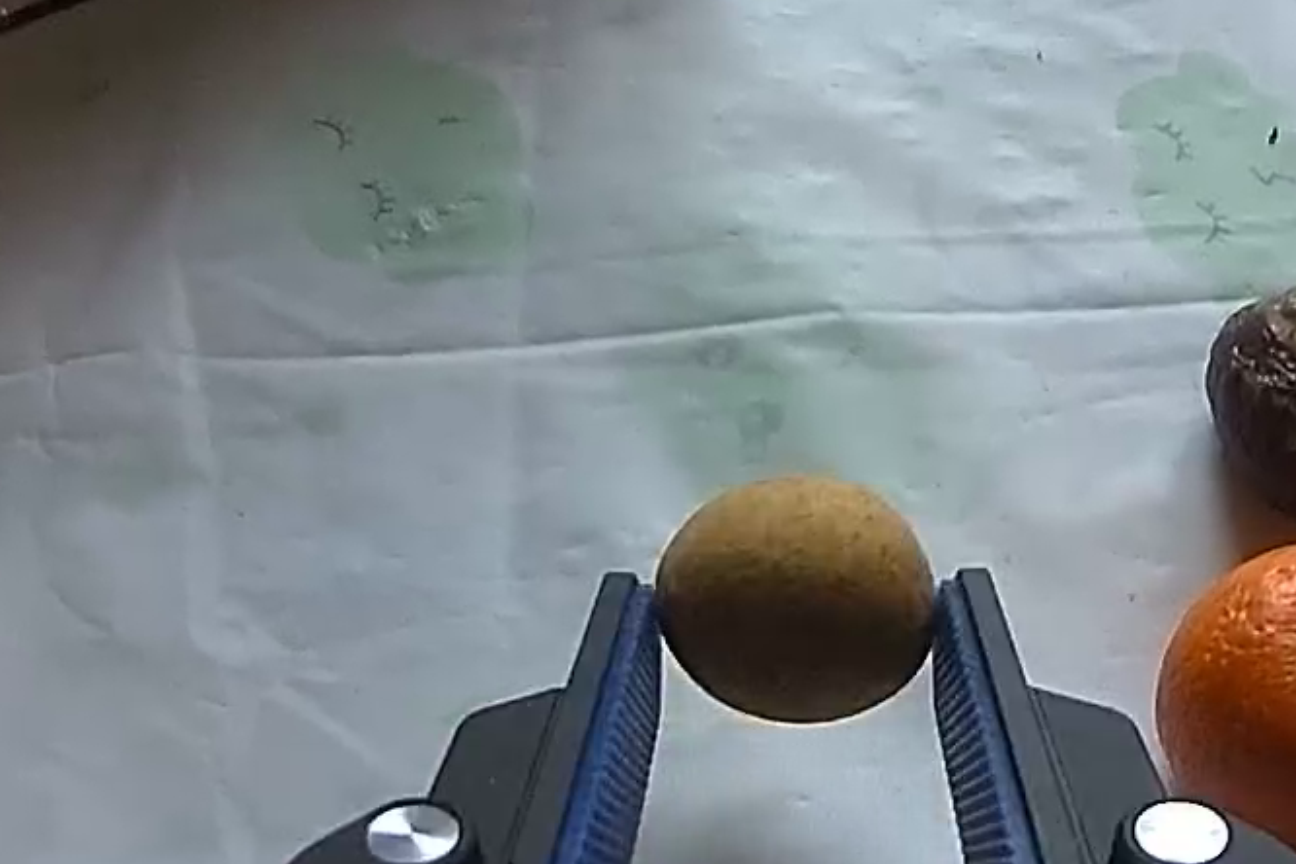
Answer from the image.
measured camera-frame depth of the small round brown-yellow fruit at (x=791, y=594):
11.3cm
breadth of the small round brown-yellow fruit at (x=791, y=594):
2.7cm
